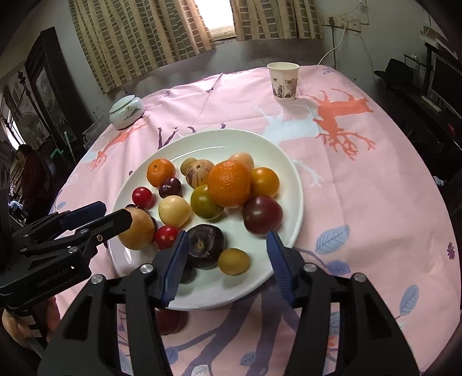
Prompt: In the real world, how wide is the small fruit at (233, 261)?
[A] 1.8 cm [B] 3.0 cm
Response: [B]

